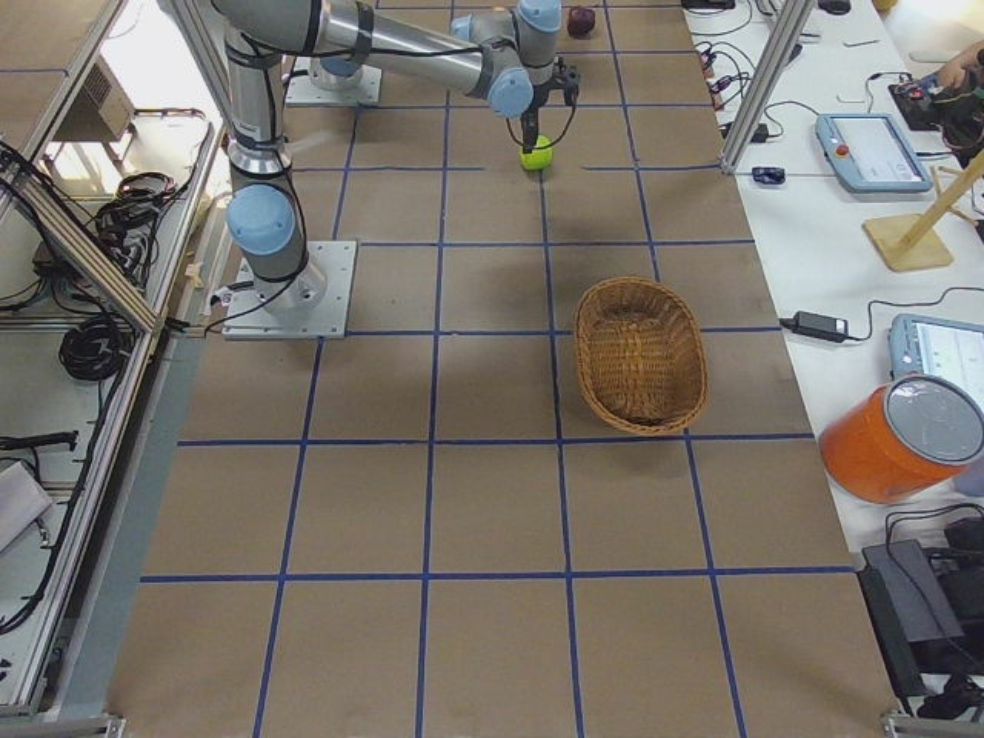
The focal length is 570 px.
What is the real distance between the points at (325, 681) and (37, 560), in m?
1.249
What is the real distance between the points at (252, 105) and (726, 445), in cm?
103.3
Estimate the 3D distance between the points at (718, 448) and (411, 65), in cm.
83.6
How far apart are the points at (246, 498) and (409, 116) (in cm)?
105.7
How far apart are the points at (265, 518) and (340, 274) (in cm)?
53.3
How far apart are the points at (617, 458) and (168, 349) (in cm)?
177.6
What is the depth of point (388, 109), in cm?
153.4
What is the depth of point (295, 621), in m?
0.912
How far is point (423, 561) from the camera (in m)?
0.956
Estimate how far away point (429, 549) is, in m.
0.968
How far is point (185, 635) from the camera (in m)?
0.903
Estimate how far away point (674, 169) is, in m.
1.408
